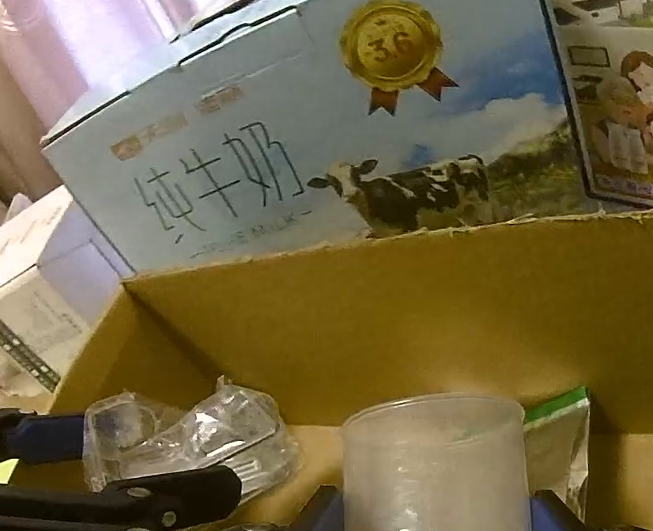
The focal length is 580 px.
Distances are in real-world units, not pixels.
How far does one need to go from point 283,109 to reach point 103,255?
0.772 feet

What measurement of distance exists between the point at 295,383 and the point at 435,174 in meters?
0.129

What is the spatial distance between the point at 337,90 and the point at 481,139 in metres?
0.075

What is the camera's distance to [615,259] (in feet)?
0.566

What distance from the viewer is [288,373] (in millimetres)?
292

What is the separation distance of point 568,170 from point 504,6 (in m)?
0.098

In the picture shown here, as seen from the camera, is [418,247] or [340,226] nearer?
[418,247]

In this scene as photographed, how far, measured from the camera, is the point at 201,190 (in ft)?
1.054

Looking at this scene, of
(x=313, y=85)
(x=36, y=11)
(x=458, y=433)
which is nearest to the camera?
(x=458, y=433)

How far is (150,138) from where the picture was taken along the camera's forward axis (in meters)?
0.301

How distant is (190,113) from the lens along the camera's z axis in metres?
0.291

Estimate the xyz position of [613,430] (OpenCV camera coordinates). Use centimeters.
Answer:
(12.8, 7.2, 23.5)

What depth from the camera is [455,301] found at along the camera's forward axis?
214 millimetres

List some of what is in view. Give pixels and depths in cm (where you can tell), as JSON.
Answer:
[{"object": "translucent measuring cup", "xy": [439, 526], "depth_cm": 11.6}, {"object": "clear plastic container", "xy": [184, 439]}]

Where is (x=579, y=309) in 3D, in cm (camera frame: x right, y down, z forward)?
(8.8, 1.4, 19.3)

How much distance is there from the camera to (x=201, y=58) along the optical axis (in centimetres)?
27.1

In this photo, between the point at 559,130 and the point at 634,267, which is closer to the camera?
the point at 634,267

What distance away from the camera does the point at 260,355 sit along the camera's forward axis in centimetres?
28.7
